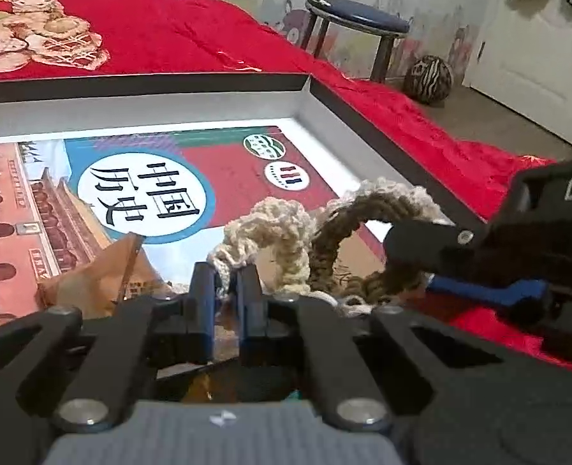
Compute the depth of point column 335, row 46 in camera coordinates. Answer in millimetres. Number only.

1752

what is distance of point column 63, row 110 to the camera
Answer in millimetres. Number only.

277

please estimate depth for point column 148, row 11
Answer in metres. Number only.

0.552

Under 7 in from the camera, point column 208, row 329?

yes

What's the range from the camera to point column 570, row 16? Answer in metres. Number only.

2.206

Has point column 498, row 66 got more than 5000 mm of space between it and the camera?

no

